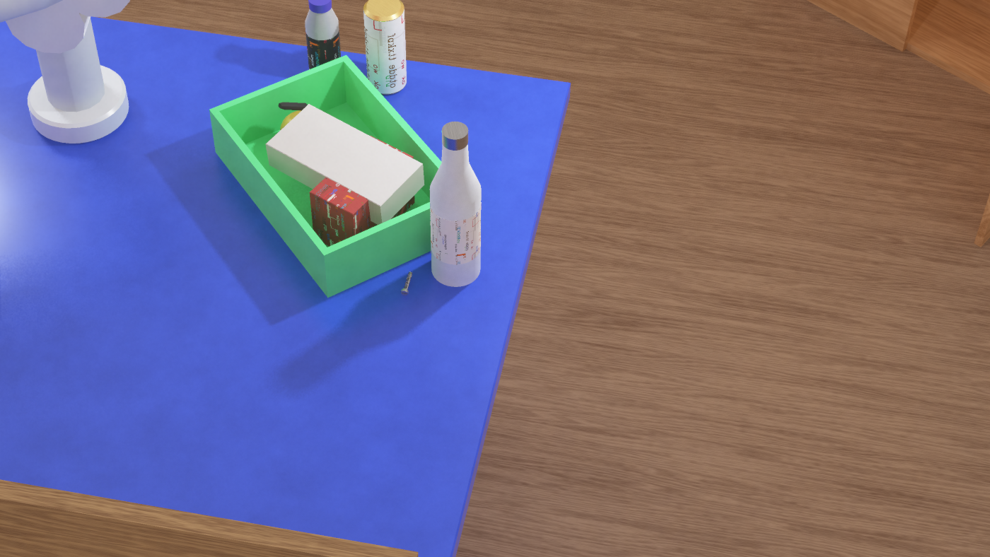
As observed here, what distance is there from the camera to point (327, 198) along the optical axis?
207.7 cm

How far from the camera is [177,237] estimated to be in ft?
7.049

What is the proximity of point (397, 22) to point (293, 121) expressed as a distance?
20.2cm

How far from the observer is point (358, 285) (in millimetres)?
2098

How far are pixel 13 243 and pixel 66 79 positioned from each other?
0.228 metres

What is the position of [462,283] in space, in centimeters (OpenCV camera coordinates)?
(-4.0, 0.6, 209.6)

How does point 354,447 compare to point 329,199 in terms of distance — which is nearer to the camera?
point 354,447

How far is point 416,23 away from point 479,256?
1454 millimetres

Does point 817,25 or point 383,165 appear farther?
point 817,25

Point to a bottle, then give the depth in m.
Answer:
[322, 33], 2.278 m

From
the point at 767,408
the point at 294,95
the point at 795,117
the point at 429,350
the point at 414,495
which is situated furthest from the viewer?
the point at 795,117

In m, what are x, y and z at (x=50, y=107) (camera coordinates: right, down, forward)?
(-0.580, -0.224, 2.255)

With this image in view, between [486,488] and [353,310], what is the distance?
27.89 inches

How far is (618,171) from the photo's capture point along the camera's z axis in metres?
3.178

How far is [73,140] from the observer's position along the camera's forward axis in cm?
225.0

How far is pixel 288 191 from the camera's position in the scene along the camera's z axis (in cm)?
220.0

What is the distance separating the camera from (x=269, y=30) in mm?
3435

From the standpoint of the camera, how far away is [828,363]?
2876 millimetres

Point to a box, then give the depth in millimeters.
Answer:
(346, 161), 2117 millimeters
